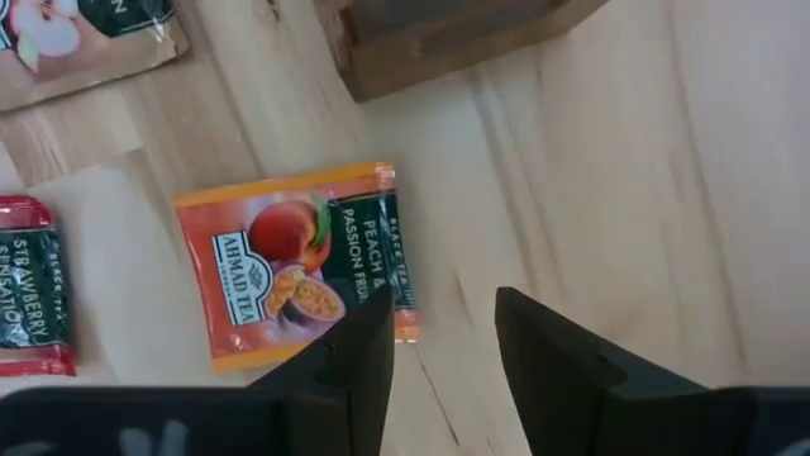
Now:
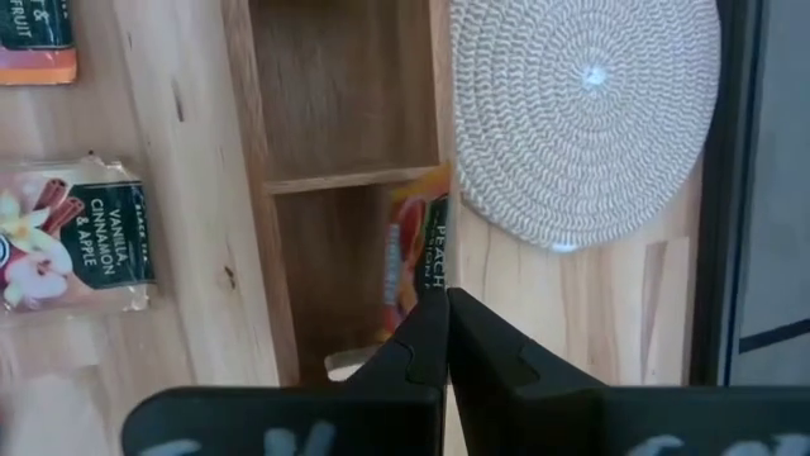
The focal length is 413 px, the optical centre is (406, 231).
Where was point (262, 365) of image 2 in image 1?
[338, 134]
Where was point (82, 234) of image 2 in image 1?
out of view
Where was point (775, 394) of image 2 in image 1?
on the gripper
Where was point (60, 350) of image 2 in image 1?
[98, 131]
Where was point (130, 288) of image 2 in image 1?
[150, 30]
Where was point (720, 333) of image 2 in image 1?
out of view
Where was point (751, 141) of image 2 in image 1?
out of view
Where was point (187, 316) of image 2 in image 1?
[229, 69]
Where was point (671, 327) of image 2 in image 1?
out of view
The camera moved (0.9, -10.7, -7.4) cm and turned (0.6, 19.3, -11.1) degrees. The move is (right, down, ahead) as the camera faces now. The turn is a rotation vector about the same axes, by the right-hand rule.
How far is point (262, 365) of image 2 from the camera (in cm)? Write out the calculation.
In image 1: (338, 134)
Lens distortion: small
With the camera's turn undone = (338, 134) rotated by (-0.6, -19.3, 11.1) degrees = (205, 101)
Disparity in y = 101 − 365 = -264 px
Pixels from centre = 101 − 231 = -130 px
Depth = (focal length × move down − pixels from centre × move ahead) / disparity = (413 × (-10.7) − (-130) × (-7.4)) / (-264) = (-4419.1 − 962) / (-264) = -5381.1 / (-264) = 20.4 cm
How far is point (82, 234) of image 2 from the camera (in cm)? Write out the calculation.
In image 1: out of view, so can't triangulate
Estimated depth ≈ 16.4 cm
